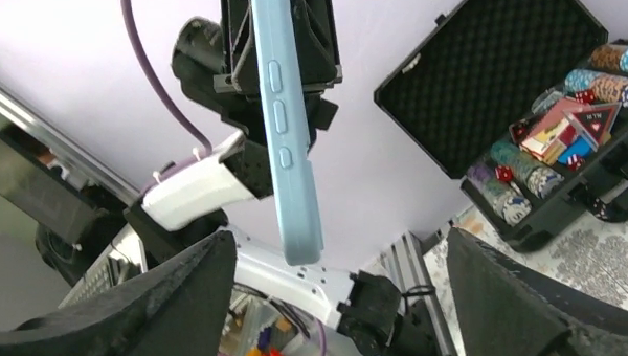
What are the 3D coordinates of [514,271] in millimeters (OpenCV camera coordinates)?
(45, 21, 99)

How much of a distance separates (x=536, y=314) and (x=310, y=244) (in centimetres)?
8.1

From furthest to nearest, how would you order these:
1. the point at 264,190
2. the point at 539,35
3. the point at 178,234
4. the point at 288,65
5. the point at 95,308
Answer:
the point at 539,35, the point at 178,234, the point at 264,190, the point at 288,65, the point at 95,308

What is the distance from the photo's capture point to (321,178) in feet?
2.84

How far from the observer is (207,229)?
0.57 meters

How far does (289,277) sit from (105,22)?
545 mm

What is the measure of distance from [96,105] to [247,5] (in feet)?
2.17

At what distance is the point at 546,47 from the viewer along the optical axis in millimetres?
697

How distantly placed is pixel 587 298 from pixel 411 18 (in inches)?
28.90

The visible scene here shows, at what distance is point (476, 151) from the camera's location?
0.75 meters

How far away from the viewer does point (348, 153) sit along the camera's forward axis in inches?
33.23

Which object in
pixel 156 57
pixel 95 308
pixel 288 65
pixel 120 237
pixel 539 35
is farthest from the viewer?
pixel 120 237

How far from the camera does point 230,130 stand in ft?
2.74

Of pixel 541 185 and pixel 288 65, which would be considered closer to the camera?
pixel 288 65

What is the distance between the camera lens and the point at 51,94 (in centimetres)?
83.2

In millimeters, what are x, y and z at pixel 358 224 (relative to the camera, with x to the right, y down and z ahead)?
(90, 93, 898)

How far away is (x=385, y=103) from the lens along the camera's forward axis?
0.75 m

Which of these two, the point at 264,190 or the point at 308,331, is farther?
the point at 308,331

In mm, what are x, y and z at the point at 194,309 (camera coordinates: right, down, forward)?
(-29, 32, 110)

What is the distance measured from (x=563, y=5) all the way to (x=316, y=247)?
0.72 metres

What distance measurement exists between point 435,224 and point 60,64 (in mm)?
746

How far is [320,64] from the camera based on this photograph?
0.25 m

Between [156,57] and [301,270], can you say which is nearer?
[301,270]
